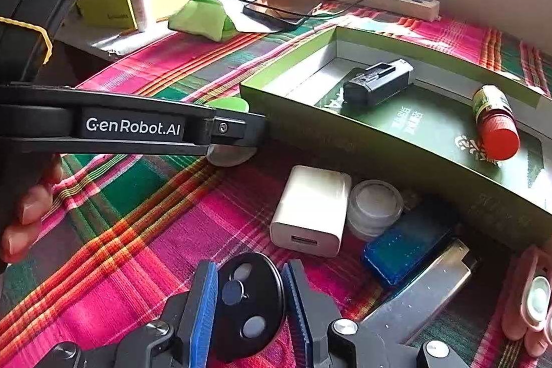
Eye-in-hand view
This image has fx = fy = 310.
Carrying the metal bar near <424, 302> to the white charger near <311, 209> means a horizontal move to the left in the frame.
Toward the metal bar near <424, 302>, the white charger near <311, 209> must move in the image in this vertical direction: down.
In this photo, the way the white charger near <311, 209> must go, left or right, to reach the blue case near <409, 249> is right.
